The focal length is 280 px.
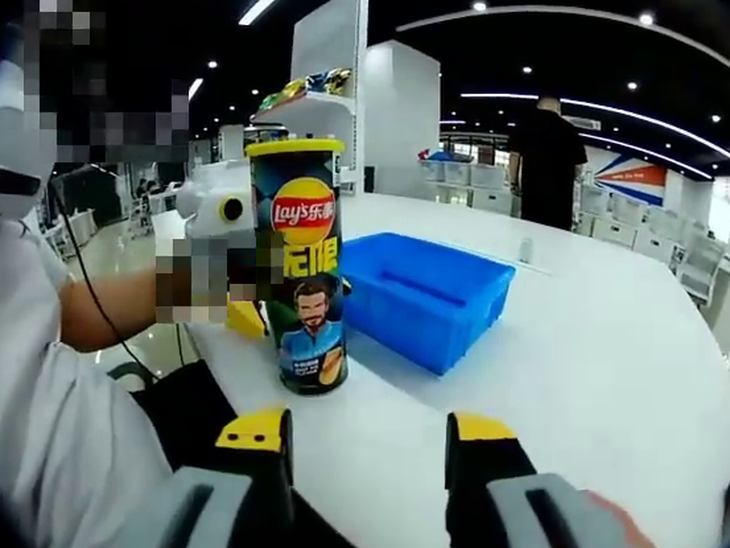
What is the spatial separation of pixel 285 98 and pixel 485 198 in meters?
1.935

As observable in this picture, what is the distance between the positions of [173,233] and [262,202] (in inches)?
38.39

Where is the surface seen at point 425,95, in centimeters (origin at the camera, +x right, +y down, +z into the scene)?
(76.4, -230.7, 299.6)

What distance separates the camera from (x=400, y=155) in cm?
292.9

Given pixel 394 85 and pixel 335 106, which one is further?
pixel 394 85

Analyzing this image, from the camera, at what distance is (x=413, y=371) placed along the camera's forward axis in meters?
0.262

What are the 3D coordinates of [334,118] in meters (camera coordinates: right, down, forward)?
(-0.165, -0.828, 1.308)

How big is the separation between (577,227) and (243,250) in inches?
100.21

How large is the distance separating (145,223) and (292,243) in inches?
242.62

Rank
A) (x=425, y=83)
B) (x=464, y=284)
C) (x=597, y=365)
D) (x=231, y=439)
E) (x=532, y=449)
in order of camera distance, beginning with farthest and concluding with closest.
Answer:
(x=425, y=83), (x=464, y=284), (x=597, y=365), (x=532, y=449), (x=231, y=439)

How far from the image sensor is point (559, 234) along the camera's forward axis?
32.57 inches

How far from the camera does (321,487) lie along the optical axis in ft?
0.486

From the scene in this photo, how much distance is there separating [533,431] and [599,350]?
0.184 m

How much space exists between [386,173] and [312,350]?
2961mm

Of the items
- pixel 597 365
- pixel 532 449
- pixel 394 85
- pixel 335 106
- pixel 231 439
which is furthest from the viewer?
pixel 394 85

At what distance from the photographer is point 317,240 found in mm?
181

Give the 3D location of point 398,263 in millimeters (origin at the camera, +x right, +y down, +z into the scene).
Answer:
(54, -17, 451)

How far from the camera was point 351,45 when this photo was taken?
1.106m

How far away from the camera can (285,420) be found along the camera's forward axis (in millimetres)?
90

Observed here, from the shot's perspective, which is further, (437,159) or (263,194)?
(437,159)

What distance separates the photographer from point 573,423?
6.79 inches

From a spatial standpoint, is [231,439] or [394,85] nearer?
[231,439]

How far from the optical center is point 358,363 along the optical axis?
275mm
